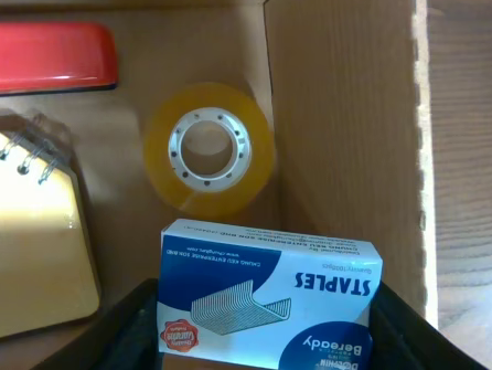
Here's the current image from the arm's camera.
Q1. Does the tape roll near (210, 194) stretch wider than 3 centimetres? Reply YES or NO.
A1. YES.

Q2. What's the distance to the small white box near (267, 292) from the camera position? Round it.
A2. Looks like 8 centimetres.

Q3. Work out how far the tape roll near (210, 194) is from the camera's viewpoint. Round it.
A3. It's roughly 15 centimetres from the lens.

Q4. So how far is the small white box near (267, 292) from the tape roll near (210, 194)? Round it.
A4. Around 8 centimetres.

